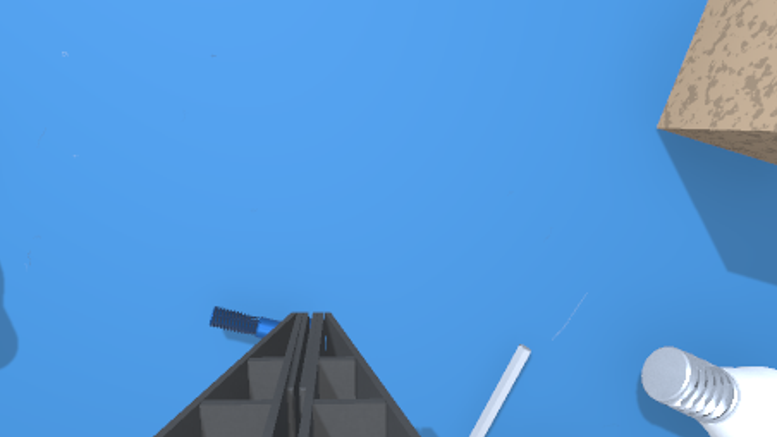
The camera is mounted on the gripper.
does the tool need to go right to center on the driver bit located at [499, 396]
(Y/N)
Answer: Y
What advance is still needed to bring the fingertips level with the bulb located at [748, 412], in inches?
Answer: About 2.8 in along the axis.
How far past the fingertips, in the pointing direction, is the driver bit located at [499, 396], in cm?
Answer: 10.1 cm forward.
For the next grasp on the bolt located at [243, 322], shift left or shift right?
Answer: It's left for the bolt located at [243, 322].
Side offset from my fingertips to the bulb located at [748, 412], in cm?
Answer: 18.0 cm right to line up with the bulb located at [748, 412].
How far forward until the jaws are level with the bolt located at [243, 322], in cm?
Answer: Around 9.0 cm to go.
